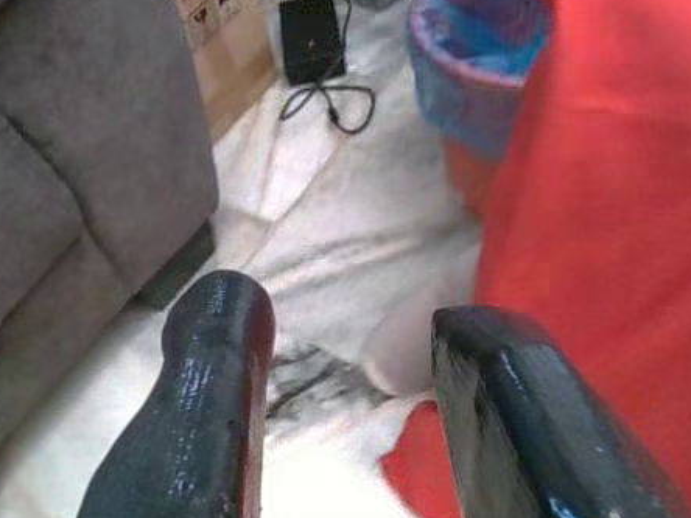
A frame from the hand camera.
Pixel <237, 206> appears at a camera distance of 89 centimetres.
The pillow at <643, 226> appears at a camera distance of 33 centimetres.
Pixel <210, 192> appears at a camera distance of 76 centimetres.
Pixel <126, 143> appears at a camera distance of 62 centimetres.
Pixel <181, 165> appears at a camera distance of 70 centimetres.
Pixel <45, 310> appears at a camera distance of 61 centimetres.
